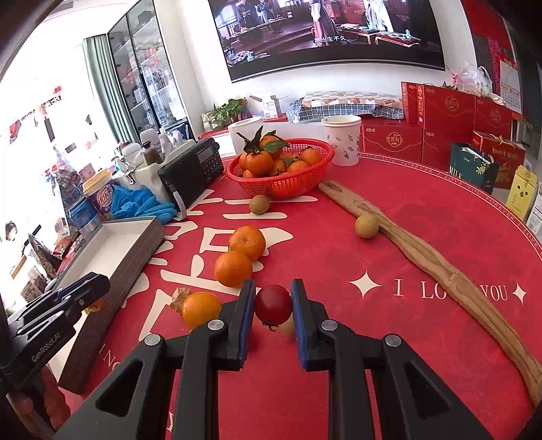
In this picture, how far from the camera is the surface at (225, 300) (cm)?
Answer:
approx. 19.2 cm
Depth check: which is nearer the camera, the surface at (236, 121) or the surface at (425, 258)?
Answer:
the surface at (425, 258)
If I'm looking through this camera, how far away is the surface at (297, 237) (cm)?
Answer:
approx. 23.8 cm
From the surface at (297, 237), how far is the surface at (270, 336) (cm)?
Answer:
approx. 11.8 cm
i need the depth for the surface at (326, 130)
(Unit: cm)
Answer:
approx. 32.5 cm
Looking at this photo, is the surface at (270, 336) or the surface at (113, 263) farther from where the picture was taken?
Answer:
the surface at (113, 263)
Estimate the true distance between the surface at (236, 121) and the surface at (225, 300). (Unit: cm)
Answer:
approx. 190.5 cm
